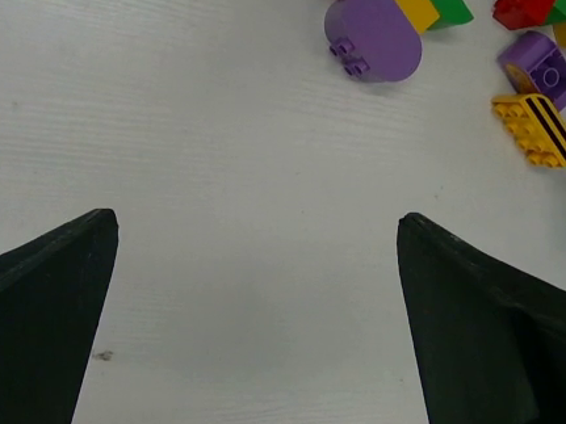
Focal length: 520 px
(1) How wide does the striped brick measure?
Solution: About 0.036 metres.
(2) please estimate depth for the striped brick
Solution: About 0.350 metres.
